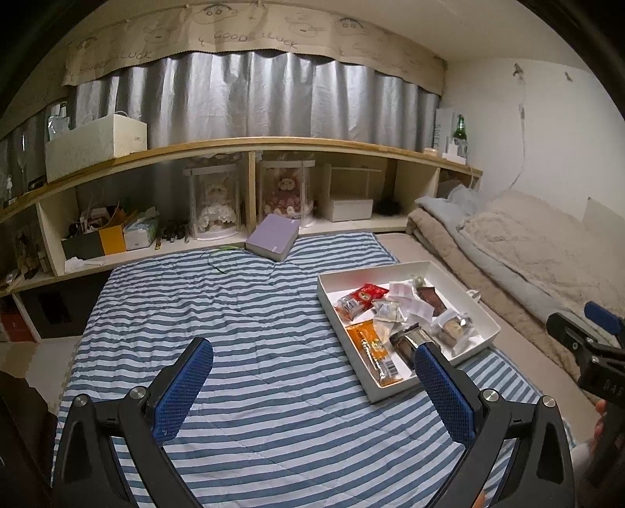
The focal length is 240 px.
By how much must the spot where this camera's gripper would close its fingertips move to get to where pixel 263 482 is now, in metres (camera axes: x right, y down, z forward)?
(-0.051, 0.189, 0.061)

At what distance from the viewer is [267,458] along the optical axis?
0.717 feet

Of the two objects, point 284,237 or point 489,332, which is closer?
point 489,332

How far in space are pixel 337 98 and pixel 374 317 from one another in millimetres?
819

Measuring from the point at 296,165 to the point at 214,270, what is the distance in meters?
0.361

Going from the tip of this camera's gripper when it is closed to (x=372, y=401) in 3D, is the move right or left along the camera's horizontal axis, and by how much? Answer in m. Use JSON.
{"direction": "right", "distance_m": 0.081}

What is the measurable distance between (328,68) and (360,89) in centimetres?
15.6

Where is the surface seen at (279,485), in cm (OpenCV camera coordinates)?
(-3.4, 22.5, 19.0)

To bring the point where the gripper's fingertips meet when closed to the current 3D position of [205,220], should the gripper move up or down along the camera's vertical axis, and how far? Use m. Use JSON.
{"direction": "up", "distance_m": 0.178}

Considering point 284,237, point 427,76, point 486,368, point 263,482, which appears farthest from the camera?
point 427,76

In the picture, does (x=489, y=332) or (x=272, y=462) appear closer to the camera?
(x=272, y=462)

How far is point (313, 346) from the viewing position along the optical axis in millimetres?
377

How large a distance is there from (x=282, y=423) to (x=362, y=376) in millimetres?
127

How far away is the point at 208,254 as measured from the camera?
0.558 metres

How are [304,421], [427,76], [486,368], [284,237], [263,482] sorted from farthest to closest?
[427,76]
[284,237]
[486,368]
[304,421]
[263,482]

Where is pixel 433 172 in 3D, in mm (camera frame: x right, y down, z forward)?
(450, -371, 784)

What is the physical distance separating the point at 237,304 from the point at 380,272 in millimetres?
309

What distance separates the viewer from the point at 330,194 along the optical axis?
0.802 m

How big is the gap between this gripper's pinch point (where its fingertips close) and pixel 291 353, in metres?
0.248

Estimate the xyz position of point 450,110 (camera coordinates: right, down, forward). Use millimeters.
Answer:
(635, -748, 822)

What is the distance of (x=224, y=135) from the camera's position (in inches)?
27.96

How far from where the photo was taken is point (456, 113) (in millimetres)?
817

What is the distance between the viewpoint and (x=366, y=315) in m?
0.449

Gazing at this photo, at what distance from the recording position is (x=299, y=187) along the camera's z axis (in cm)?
69.3

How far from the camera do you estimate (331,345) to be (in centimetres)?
38.1

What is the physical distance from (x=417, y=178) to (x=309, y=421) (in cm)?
91.6

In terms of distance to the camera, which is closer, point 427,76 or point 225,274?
point 225,274
